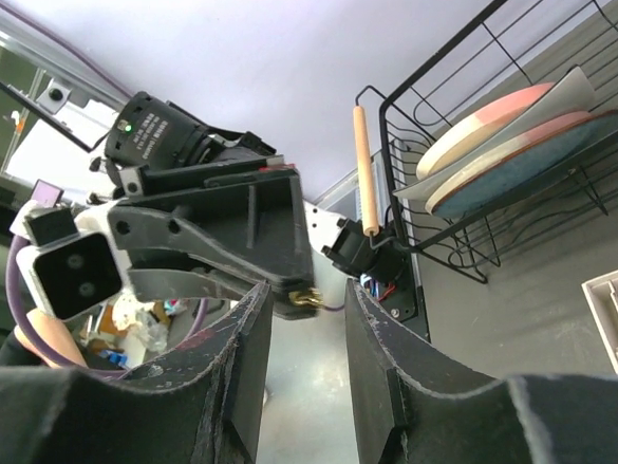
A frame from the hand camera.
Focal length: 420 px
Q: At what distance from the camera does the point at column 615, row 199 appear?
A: Around 461 millimetres.
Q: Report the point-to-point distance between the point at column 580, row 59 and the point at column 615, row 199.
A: The distance is about 253 millimetres.
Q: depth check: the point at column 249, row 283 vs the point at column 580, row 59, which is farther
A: Farther: the point at column 580, row 59
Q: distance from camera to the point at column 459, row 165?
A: About 417 millimetres.
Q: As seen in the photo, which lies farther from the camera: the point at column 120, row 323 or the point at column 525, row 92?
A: the point at column 120, row 323
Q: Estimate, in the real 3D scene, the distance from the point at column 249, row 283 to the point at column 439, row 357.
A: Looks like 112 millimetres.
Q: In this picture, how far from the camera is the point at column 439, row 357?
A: Roughly 82 millimetres.
